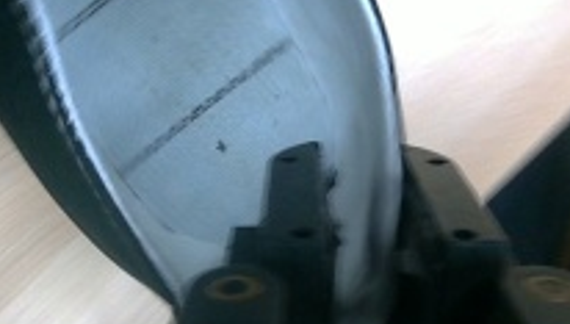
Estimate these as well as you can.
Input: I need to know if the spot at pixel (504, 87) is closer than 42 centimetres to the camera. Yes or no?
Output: yes
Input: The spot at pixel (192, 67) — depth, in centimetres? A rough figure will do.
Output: Its depth is about 15 centimetres.
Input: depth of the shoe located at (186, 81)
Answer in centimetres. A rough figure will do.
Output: 15 centimetres or so.
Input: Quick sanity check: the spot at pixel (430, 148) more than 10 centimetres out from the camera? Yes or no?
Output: yes
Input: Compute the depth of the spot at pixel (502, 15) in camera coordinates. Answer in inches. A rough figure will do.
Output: It's 7 inches away.
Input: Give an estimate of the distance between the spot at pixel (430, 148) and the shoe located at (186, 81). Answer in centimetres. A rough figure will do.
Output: Roughly 7 centimetres in a straight line.
